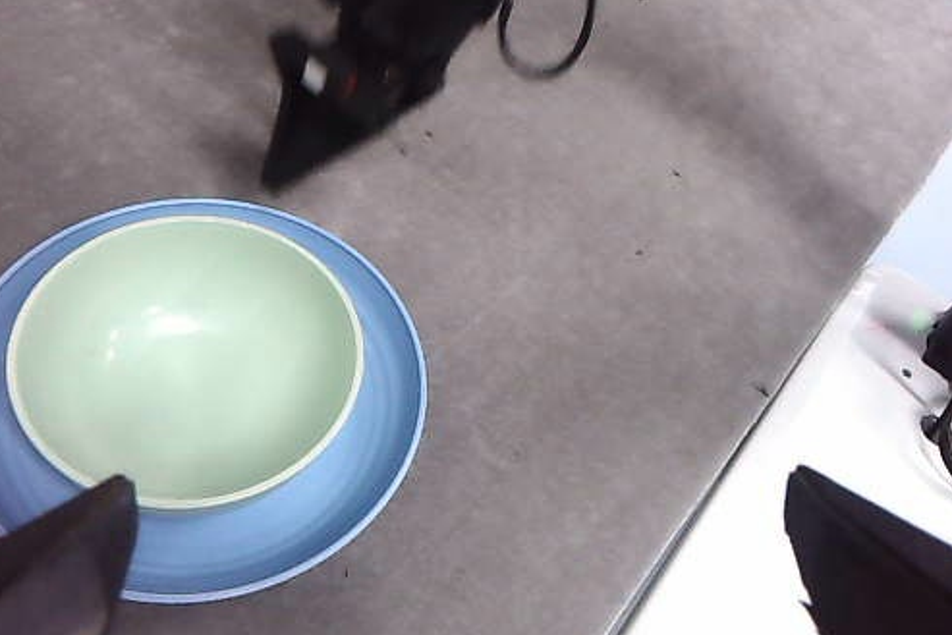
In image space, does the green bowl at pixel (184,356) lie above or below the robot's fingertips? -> Above
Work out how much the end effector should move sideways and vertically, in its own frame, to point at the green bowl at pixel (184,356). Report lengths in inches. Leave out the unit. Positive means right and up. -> [-4.7, -3.4]
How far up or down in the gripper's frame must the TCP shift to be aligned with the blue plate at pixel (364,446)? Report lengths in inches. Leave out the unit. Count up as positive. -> -4.4
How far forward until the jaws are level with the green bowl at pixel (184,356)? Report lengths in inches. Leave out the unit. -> 9.1
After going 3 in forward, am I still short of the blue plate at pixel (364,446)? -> Yes
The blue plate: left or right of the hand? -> left
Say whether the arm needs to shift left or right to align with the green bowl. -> left
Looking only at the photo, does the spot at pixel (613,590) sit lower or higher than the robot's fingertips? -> Lower
